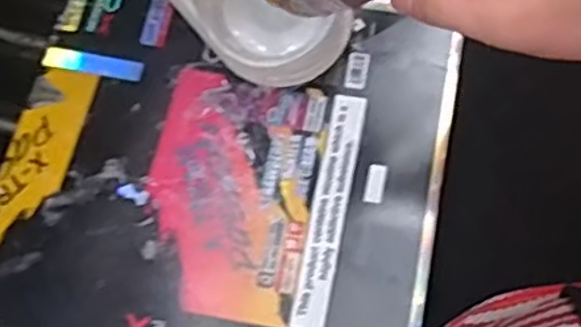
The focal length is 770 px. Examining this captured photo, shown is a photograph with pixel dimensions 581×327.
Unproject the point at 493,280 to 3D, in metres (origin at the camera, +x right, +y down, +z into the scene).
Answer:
(0.182, 0.104, 0.680)

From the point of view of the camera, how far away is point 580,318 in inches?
17.34

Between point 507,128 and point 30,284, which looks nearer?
point 30,284

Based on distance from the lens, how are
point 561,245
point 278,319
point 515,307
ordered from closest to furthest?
1. point 278,319
2. point 515,307
3. point 561,245

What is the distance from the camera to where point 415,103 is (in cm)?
50.4

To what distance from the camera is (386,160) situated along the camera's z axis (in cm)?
50.2

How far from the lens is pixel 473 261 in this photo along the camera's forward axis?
2.243ft

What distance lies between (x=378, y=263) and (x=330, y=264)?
3.0 cm

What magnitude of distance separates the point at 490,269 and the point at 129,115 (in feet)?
1.144

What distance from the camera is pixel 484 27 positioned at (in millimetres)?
313

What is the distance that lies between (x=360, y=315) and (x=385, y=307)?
16 millimetres

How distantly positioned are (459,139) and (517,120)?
54 millimetres

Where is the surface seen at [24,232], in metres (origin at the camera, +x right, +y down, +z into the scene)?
(-0.165, 0.042, 0.510)

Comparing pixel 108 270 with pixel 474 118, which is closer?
pixel 108 270

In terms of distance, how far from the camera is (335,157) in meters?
0.504

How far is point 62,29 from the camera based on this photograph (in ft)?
1.802

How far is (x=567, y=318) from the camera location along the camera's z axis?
44.4 cm

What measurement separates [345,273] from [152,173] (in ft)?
0.466

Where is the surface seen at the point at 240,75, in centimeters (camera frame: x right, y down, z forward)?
(-3.3, -6.0, 52.4)

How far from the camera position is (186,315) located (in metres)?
0.487

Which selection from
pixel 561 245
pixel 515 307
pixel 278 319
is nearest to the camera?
pixel 278 319

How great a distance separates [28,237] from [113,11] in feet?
0.539

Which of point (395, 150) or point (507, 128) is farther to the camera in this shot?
point (507, 128)
